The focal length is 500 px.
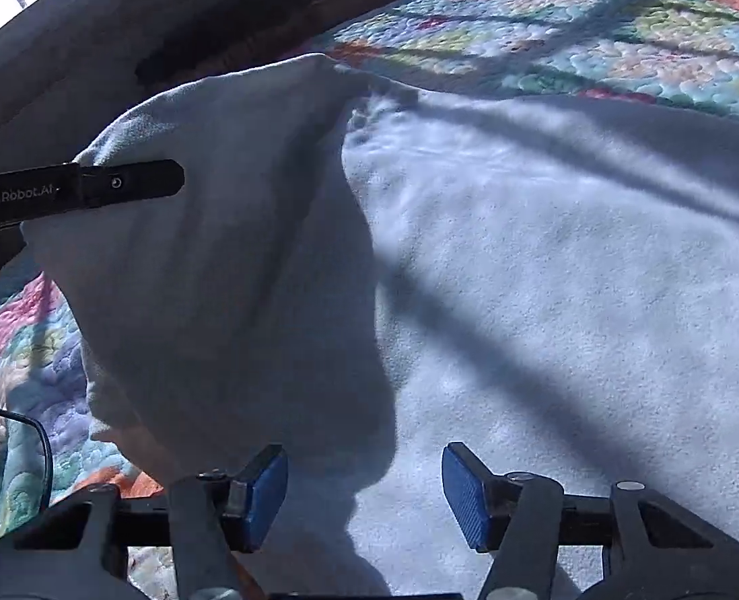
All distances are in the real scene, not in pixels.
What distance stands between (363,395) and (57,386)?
0.958ft

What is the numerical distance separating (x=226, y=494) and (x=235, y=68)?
0.808 metres

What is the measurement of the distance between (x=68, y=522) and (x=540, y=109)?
0.306 metres

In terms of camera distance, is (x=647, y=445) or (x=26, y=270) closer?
(x=647, y=445)

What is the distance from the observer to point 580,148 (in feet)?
0.828

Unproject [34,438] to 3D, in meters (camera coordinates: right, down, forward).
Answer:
(-0.245, 0.096, 0.297)

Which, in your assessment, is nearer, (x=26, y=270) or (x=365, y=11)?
(x=26, y=270)

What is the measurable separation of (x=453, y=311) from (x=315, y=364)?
0.202 ft

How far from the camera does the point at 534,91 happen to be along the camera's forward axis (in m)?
0.367

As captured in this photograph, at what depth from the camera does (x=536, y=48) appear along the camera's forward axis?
43.6 centimetres

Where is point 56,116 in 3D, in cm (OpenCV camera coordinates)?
(-65.4, -40.4, 86.3)

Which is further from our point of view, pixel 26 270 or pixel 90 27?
pixel 90 27

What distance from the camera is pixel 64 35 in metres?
0.808

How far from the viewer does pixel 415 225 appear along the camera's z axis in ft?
0.801

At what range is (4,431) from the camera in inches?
13.56

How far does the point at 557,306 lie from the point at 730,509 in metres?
0.100

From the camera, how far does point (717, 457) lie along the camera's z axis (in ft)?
0.403

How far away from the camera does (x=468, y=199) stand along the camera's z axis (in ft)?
0.789

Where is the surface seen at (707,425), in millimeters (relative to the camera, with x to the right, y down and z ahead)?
(109, 38, 130)

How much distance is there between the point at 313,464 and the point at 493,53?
0.445m

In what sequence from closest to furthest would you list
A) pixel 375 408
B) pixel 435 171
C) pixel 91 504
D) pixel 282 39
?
1. pixel 91 504
2. pixel 375 408
3. pixel 435 171
4. pixel 282 39

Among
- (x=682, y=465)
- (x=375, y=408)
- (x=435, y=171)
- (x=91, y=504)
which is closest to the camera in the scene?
(x=91, y=504)

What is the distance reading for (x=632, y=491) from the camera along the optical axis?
0.083m
